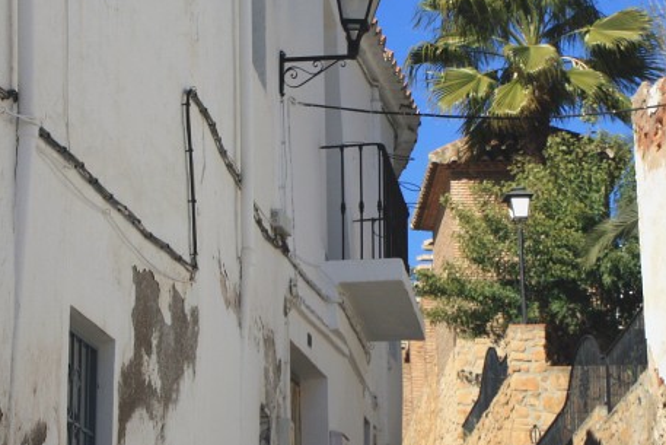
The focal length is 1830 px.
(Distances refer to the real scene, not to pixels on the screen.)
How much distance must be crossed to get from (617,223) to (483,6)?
455cm

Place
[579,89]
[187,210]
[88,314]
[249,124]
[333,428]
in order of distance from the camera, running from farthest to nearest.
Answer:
[579,89] → [333,428] → [249,124] → [187,210] → [88,314]

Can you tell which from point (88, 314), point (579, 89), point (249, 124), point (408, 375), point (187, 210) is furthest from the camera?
point (408, 375)

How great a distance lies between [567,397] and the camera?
2789 cm

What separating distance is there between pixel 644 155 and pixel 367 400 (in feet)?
17.0

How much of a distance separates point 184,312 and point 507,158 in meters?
23.2

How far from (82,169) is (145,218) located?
1.26m

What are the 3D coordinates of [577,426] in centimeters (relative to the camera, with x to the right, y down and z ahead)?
(344, 287, 2584)

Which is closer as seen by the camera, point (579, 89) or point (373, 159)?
point (373, 159)

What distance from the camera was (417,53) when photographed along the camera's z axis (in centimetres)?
3163

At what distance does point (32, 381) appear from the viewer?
7614 millimetres

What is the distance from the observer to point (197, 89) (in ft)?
36.1

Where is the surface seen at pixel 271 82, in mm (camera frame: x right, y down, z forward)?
(-454, -1036, 13574)

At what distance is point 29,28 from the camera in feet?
25.4

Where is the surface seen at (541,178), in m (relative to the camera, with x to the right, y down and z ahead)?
(3.49, -0.73, 30.68)

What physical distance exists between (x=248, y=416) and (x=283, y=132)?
9.34 ft

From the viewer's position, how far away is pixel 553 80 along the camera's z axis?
30.9 meters

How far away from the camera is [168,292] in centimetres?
989

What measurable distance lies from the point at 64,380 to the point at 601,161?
24.1m

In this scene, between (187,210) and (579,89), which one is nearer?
(187,210)

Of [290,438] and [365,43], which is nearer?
[290,438]

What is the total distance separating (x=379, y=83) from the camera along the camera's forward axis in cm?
1995

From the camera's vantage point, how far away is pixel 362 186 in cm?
1597
